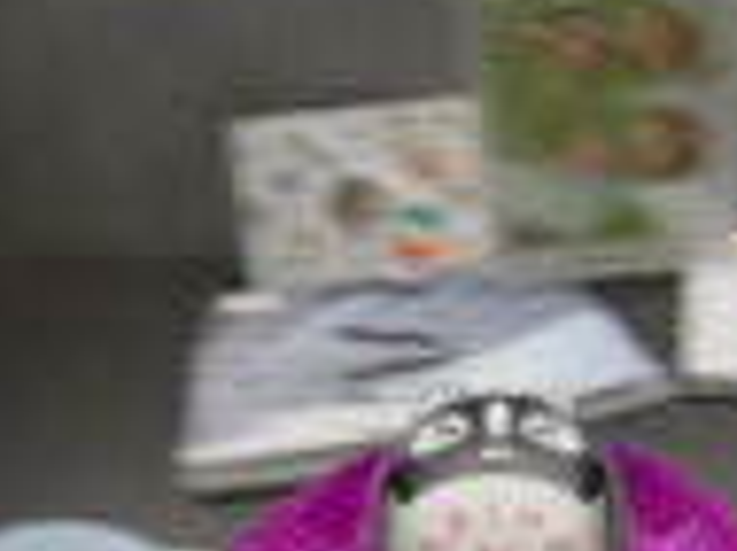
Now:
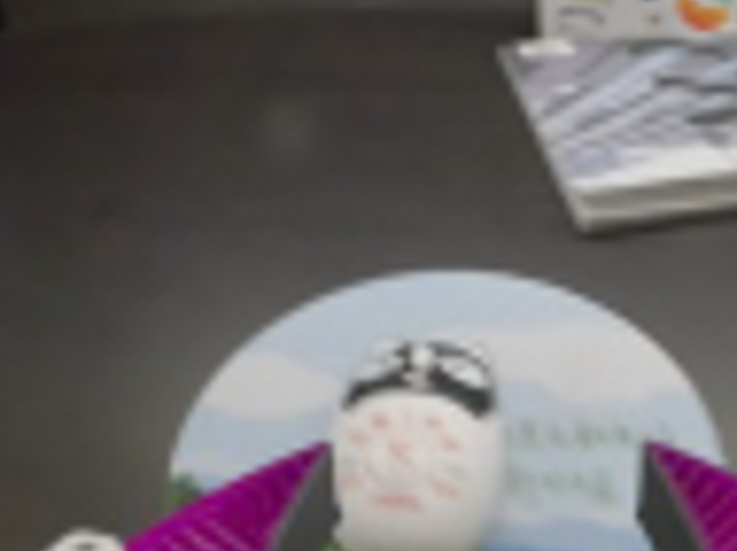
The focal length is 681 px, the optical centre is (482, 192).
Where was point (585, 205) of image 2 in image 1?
[191, 476]
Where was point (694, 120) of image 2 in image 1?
[349, 377]
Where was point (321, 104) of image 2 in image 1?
[60, 359]
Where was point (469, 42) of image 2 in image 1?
[200, 292]
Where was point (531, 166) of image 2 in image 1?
[187, 429]
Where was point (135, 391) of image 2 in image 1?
out of view
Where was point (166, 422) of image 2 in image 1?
out of view
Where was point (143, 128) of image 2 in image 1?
out of view
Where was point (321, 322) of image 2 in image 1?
out of view
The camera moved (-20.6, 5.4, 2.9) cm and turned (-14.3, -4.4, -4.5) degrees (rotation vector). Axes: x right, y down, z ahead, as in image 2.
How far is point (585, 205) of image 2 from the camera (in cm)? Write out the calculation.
Same point in image 1: (191, 476)
Lens distortion: too large to triangulate
Depth by eye: about 36.6 cm
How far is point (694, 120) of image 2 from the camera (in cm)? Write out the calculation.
Same point in image 1: (349, 377)
Lens distortion: too large to triangulate
Depth by eye: about 43.9 cm
